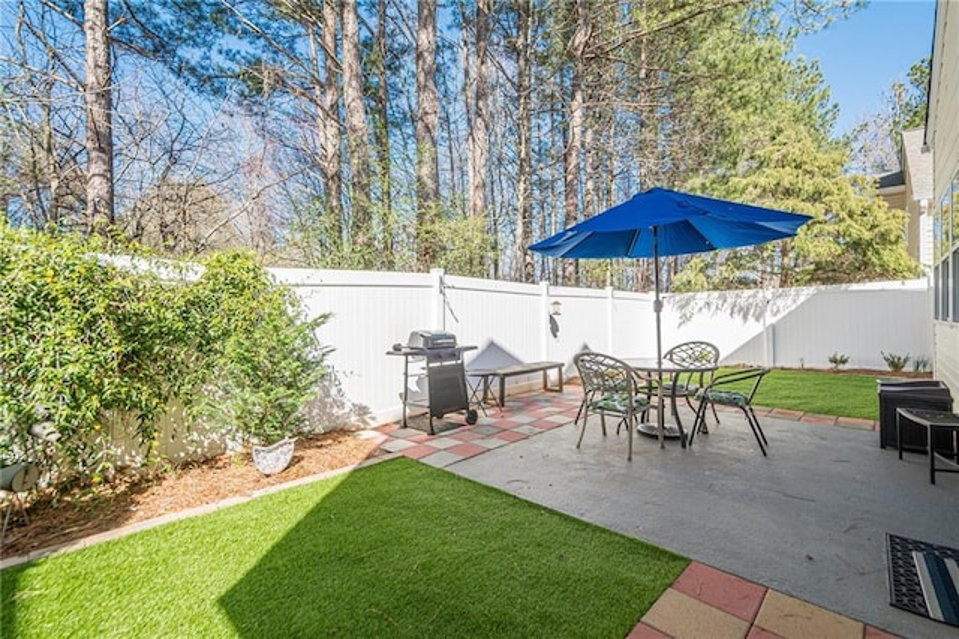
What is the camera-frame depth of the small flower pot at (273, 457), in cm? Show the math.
Edge pixels: (251, 454), (294, 454)
Actual size across the line of sight ≈ 33.5 cm
Size in pixels = 294 - 251 = 43 px
Focal length ≈ 420 px
Distance = focal length · actual size / size in pixels = 420 · 33.5 / 43 = 327.2 cm
